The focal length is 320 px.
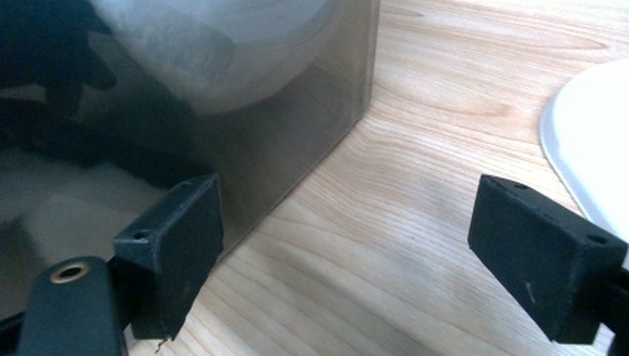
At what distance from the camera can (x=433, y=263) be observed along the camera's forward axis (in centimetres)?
12.2

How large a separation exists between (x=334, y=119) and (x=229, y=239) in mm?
67

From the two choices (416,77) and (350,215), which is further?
(416,77)

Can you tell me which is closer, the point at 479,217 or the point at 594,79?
the point at 479,217

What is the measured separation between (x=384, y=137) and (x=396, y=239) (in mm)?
54

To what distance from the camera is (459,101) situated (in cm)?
16.2

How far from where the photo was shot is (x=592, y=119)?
0.141m

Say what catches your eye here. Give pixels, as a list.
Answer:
- wall (284, 125)

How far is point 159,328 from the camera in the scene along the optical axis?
0.065m

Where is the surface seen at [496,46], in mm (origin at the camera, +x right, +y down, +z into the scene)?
(102, -73, 179)

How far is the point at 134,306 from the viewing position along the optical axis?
0.207 ft

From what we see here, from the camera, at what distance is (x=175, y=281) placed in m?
0.069

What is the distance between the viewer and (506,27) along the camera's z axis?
0.186 m

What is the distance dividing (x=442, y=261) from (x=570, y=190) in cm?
5.9

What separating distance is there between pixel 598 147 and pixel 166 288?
0.168m

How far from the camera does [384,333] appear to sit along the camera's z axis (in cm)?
11.2

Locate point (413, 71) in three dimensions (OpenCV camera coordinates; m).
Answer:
(0.056, -0.059, 0.180)
